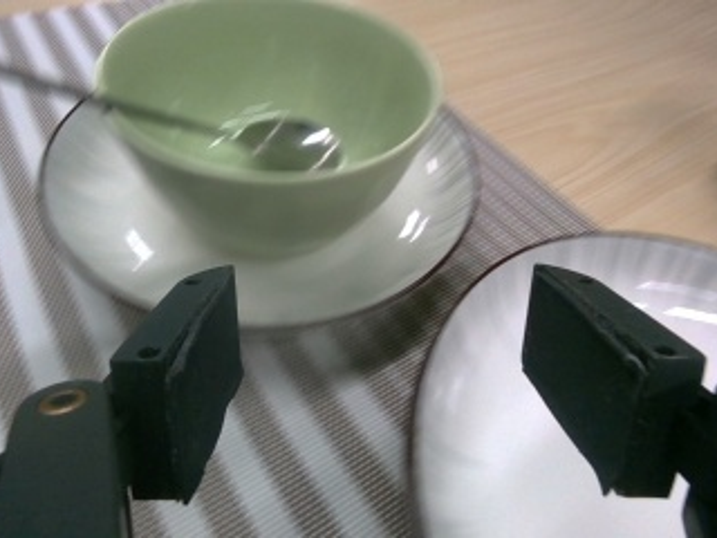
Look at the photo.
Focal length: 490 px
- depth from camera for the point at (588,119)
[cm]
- 31.4 centimeters.
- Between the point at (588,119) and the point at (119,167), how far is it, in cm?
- 27.8 centimeters.
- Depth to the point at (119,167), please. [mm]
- 223 millimeters.
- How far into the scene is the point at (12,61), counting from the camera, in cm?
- 28.5 centimeters.
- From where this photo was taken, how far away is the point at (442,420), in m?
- 0.148 meters.
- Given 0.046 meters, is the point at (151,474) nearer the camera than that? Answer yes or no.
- No.
